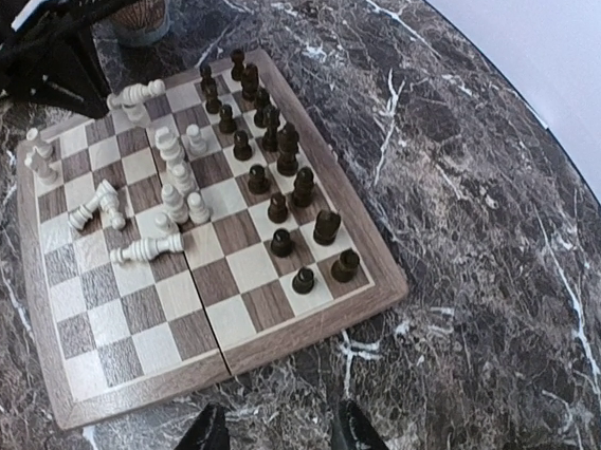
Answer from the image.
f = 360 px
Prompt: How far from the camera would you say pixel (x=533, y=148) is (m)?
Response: 0.376

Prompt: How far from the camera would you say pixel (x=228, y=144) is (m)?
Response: 0.304

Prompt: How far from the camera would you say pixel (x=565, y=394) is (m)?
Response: 0.259

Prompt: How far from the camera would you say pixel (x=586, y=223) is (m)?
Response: 0.341

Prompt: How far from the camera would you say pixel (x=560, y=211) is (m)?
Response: 0.342

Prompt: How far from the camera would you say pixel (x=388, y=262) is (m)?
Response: 0.269

